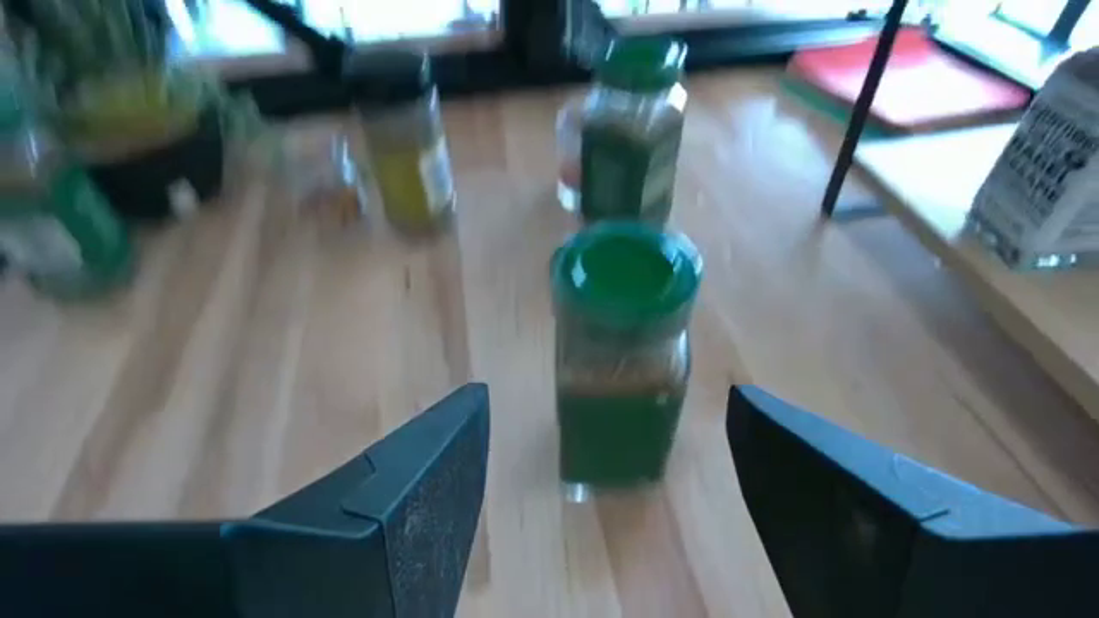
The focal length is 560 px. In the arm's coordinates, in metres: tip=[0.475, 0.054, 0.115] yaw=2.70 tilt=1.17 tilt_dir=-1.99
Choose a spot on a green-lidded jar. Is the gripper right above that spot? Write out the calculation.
Green-lidded jar: pixel (625, 351)
Where the gripper would land: below the image
Error right in the image ≈ 0.008 m
Error up in the image ≈ 0.045 m
Image right, in the arm's axes = (cos(yaw), sin(yaw)) = (cos(2.70), sin(2.70)) = (-0.904, 0.427)
Image up, in the arm's axes = (-sin(yaw), cos(yaw)) = (-0.427, -0.904)
Move = error right × image right + error up × image up = 0.008 × (-0.904, 0.427) + 0.045 × (-0.427, -0.904) = (-0.026, -0.037) m
New position = tip + move = (0.475, 0.054) + (-0.026, -0.037) = (0.449, 0.017) m
Distance to move = √((-0.026)² + (-0.037)²) = 0.045 m
Lined up (within 0.02 m)? 0.045 ≥ 0.02, so no
